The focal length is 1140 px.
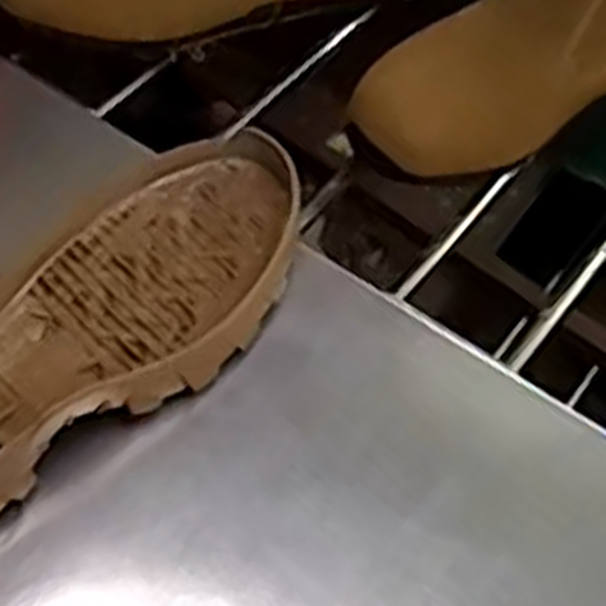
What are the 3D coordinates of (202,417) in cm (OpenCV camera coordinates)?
(-4.7, 5.3, 52.7)

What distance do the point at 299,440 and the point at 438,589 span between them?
0.089 metres

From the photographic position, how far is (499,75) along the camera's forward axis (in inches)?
24.49

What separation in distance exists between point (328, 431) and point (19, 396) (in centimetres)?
13.8

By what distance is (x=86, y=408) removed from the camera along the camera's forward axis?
475 mm

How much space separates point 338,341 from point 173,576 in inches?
5.39

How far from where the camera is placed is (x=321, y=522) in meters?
0.491

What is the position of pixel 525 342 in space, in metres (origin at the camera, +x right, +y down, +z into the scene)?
(0.115, 0.020, 0.592)

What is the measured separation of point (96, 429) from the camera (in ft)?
1.651

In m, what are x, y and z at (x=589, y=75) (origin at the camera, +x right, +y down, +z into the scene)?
(0.161, -0.128, 0.636)

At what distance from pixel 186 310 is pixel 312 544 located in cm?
12.7

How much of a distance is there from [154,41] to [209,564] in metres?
0.322

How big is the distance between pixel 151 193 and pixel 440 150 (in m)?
0.159

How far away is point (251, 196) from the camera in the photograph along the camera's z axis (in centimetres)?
56.7

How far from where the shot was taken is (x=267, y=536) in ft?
1.591

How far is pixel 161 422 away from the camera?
0.526 meters

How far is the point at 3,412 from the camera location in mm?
484

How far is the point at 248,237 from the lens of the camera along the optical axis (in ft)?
1.815
